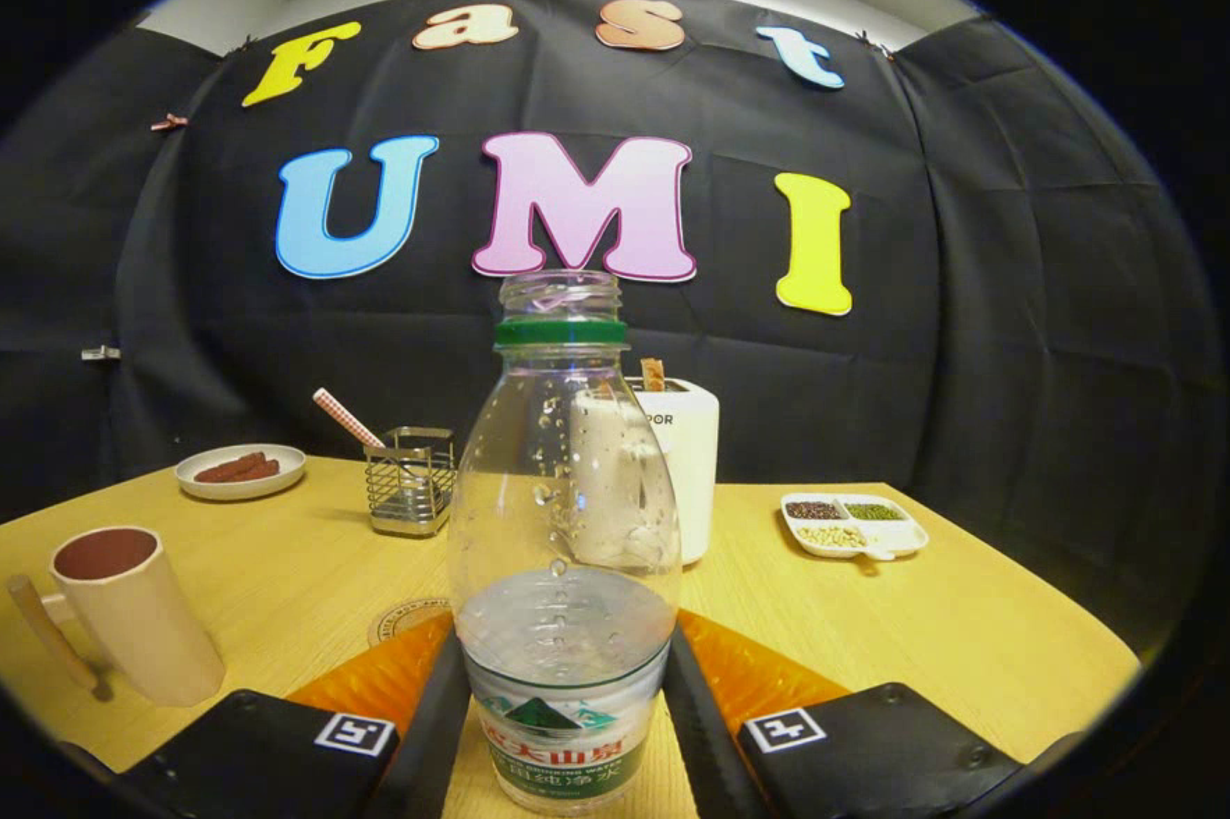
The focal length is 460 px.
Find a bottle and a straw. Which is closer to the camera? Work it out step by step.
Bottle: at (566, 531), depth ≈ 9.7 cm
Straw: at (325, 399), depth ≈ 38.3 cm
Compare the depths: 9.7 < 38.3
Answer: bottle
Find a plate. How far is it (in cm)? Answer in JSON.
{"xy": [894, 538], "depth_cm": 36.7}
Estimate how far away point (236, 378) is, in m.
0.720
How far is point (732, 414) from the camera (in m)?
0.670
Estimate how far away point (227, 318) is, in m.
0.693
